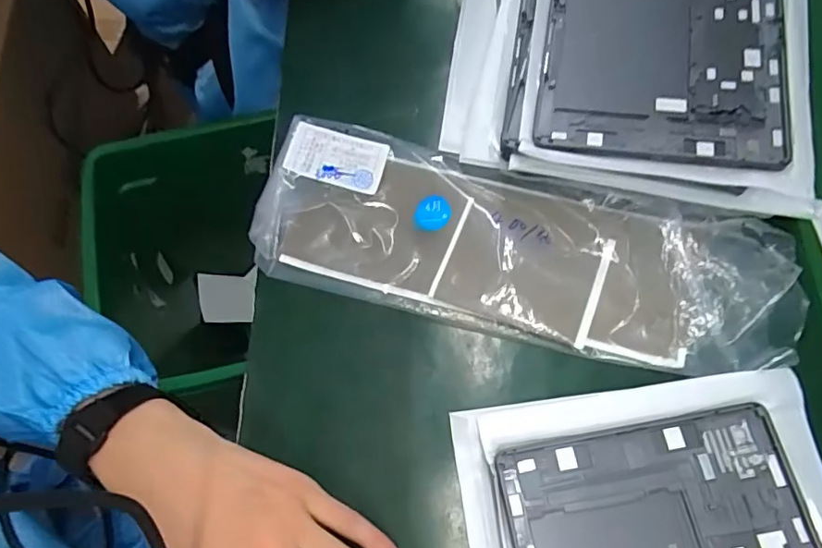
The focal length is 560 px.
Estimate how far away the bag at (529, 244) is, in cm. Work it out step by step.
Edge pixels: (261, 193), (804, 317)
Actual span ~ 38.8 cm
Span in the image = sqrt((804 - 261)**2 + (317 - 193)**2) = 557 px
Distance = focal length * actual span / span in the image = 560 * 38.8 / 557 = 39.0 cm
